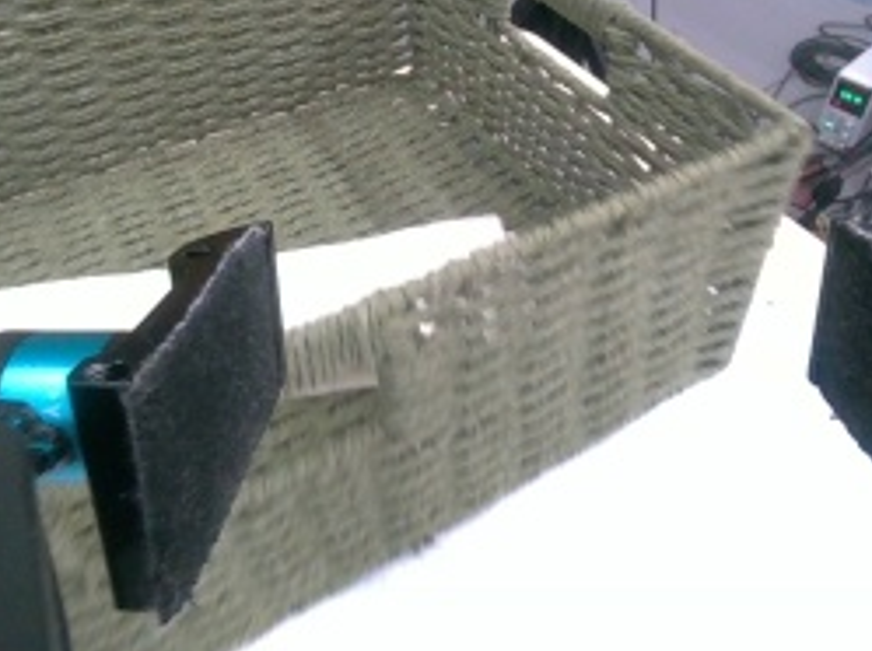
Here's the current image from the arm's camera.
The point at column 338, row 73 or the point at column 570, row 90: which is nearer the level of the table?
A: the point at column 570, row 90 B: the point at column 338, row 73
B
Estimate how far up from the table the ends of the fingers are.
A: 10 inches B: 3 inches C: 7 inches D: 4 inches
C
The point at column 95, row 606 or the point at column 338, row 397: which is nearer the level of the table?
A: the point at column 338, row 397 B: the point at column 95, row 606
B
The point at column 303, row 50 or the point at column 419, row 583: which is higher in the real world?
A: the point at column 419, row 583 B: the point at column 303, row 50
B
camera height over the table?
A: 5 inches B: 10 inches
B
